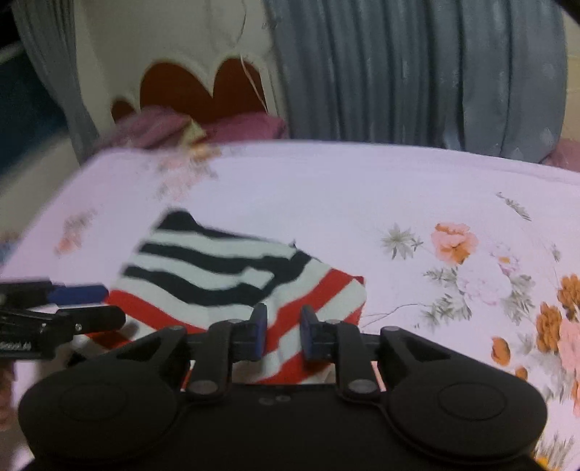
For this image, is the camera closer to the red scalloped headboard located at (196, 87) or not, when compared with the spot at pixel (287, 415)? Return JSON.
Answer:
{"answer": false}
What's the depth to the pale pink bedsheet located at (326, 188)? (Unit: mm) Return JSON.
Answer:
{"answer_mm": 332}
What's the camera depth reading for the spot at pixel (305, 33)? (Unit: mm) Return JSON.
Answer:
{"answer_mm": 1041}
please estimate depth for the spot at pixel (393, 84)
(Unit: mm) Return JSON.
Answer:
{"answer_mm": 1101}
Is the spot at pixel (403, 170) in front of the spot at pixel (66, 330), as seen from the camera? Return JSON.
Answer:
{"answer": false}
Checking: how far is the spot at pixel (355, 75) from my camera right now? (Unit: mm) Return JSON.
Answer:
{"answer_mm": 1130}
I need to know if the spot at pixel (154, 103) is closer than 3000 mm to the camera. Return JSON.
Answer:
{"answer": true}
